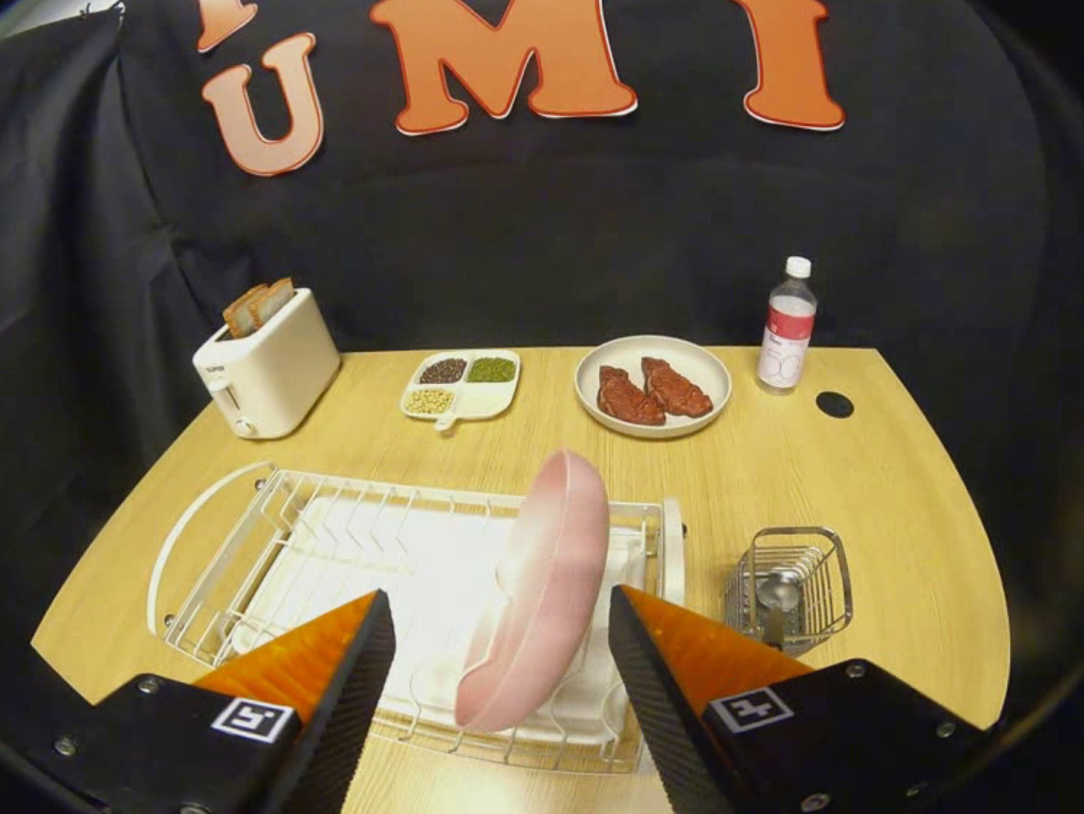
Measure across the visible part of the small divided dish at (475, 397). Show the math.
True size ≈ 15.4 cm
Opposite edges: (404, 388), (515, 388)
Size in pixels = 515 - 404 = 111 px
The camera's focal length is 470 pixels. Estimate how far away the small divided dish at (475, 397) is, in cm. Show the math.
Depth = focal length × true size / size in pixels = 470 × 15.4 / 111 = 65.2 cm
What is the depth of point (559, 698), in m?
0.274
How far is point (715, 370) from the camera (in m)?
0.551
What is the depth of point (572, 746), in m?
0.235
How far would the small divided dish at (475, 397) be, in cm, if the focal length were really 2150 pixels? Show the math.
Depth = focal length × true size / size in pixels = 2150 × 15.4 / 111 = 298.3 cm
